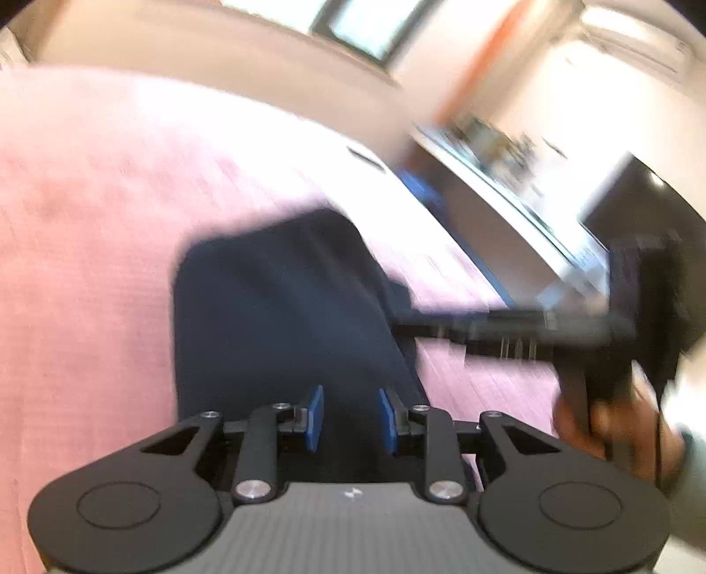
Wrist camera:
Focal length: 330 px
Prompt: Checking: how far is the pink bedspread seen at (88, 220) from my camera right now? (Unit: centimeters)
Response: Roughly 28.6 centimeters from the viewpoint.

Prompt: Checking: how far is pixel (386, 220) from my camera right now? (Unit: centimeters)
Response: Roughly 73.4 centimeters from the viewpoint.

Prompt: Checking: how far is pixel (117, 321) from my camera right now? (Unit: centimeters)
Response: Roughly 23.7 centimeters from the viewpoint.

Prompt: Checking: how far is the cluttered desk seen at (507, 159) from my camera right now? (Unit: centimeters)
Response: Roughly 181.5 centimeters from the viewpoint.

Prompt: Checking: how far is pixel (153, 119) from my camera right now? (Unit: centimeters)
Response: Roughly 54.2 centimeters from the viewpoint.

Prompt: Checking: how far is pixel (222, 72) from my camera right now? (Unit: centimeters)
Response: Roughly 127.0 centimeters from the viewpoint.

